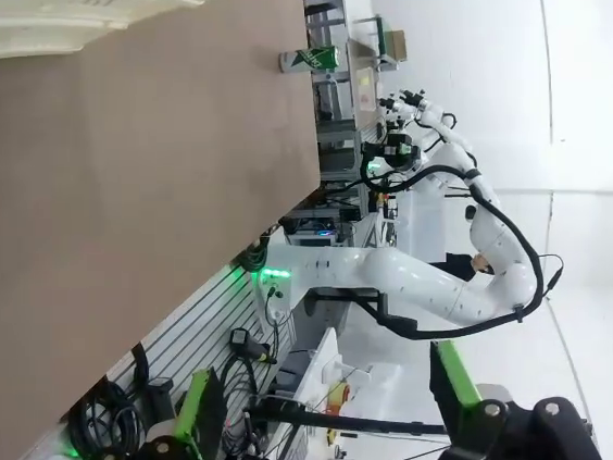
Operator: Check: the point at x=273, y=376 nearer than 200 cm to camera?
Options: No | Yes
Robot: Yes
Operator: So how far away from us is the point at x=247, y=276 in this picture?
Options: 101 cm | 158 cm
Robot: 101 cm
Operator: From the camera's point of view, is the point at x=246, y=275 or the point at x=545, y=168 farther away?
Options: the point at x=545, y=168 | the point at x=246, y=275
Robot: the point at x=545, y=168
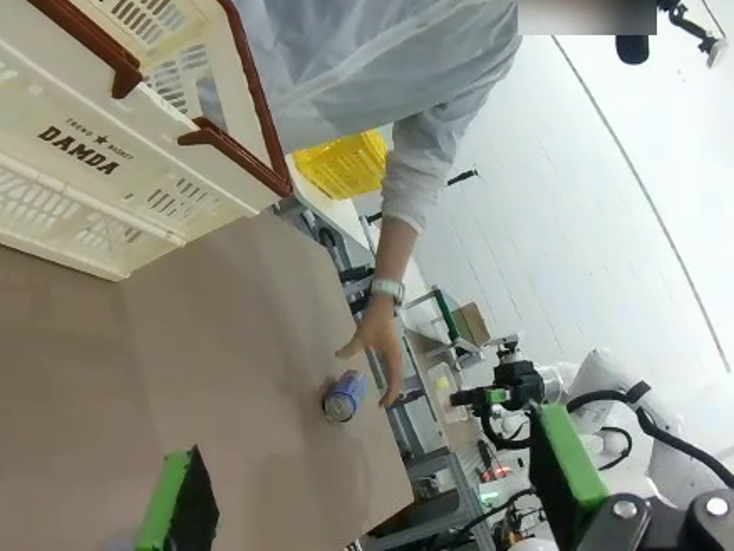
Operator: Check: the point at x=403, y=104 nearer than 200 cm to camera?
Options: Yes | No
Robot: Yes
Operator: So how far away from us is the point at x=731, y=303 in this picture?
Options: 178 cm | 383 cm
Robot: 383 cm
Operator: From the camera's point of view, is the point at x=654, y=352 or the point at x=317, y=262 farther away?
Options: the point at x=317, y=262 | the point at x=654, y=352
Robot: the point at x=654, y=352
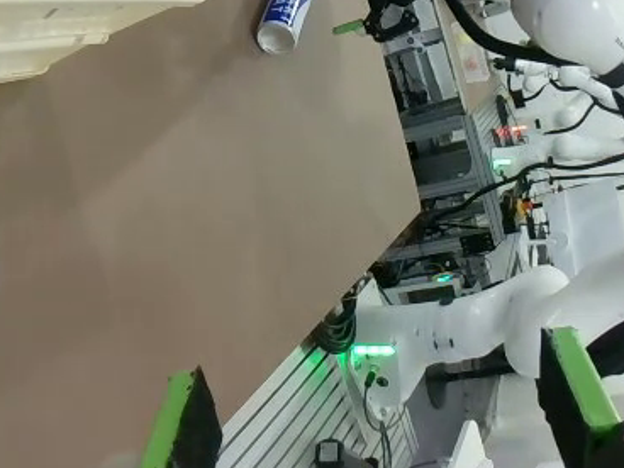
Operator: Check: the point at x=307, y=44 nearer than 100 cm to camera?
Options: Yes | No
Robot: Yes
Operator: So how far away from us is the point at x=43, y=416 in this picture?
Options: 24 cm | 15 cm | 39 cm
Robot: 39 cm
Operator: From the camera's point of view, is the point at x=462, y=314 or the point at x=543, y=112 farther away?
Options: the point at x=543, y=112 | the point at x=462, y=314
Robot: the point at x=543, y=112
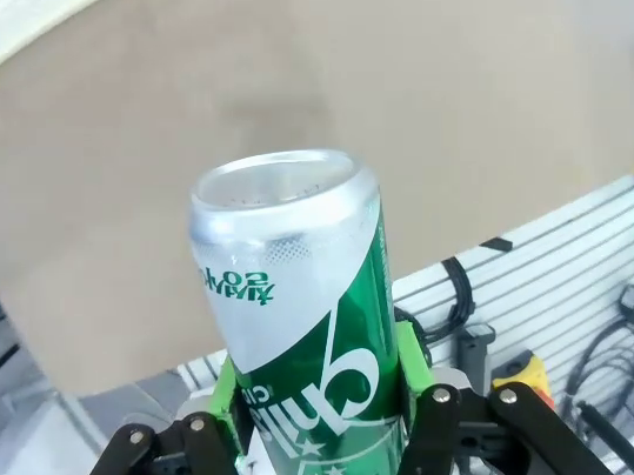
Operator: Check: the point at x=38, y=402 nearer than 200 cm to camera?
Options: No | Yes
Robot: Yes
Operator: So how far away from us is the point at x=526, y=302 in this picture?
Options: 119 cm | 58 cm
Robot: 58 cm
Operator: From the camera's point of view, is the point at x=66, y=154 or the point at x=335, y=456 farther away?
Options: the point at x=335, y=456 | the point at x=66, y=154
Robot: the point at x=66, y=154
